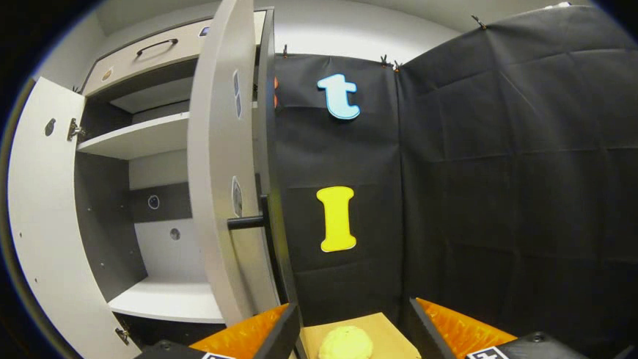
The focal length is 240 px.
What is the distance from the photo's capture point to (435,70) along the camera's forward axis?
90.9cm

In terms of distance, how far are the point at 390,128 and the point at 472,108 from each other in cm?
50.6

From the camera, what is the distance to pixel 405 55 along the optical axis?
53.11 inches

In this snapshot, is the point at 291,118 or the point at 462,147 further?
the point at 291,118

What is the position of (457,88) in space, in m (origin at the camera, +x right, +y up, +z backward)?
(0.555, 0.448, -0.792)

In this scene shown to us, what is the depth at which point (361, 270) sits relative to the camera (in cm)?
107.7

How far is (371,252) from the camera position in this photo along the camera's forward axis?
1.10 m

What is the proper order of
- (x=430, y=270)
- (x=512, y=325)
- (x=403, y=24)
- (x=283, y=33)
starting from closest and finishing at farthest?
(x=512, y=325) → (x=430, y=270) → (x=283, y=33) → (x=403, y=24)

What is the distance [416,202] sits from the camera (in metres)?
1.07

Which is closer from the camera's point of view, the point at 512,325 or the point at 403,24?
the point at 512,325

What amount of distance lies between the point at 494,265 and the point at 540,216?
0.28 metres

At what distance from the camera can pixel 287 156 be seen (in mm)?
1043

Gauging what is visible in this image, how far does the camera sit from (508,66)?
0.53 m

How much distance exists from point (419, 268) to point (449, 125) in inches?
31.10

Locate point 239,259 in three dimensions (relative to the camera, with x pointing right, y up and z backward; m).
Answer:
(-0.070, -0.076, -0.184)

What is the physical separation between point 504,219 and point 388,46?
55.57 inches

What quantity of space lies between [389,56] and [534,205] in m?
1.31

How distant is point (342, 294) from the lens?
1.03 metres

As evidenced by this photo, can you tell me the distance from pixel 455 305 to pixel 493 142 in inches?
31.41

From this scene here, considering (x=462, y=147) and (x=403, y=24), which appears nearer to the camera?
(x=462, y=147)

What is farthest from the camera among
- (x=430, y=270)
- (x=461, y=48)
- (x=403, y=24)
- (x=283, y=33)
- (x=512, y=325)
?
(x=403, y=24)

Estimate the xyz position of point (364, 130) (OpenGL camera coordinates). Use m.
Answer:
(0.223, 0.285, -1.156)

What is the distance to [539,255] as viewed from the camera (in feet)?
1.48
